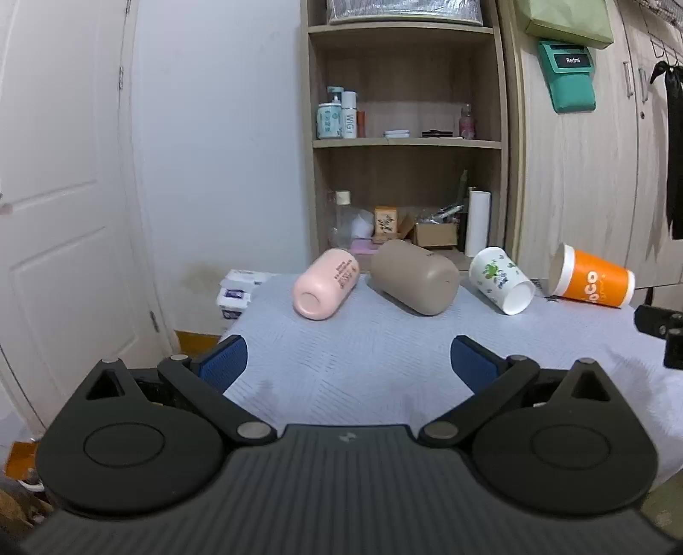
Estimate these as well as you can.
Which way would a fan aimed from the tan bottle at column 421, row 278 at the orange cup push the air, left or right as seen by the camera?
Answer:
Right.
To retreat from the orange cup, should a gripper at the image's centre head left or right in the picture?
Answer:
Left.
